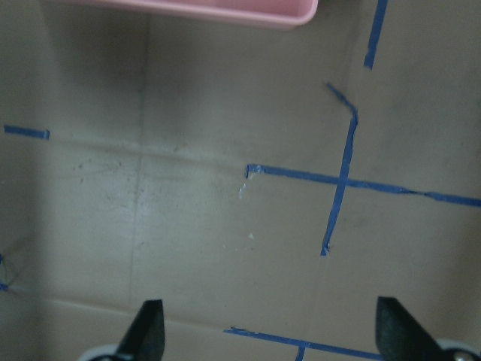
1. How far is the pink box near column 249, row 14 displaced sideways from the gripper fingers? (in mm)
6 millimetres left or so.
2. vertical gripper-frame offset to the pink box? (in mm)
181 millimetres up relative to the gripper axis.
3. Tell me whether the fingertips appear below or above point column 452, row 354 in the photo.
The fingertips appear above point column 452, row 354 in the photo.
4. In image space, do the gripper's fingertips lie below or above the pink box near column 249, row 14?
The gripper's fingertips appear below the pink box near column 249, row 14 in the picture.
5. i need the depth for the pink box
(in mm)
The depth is 294 millimetres.
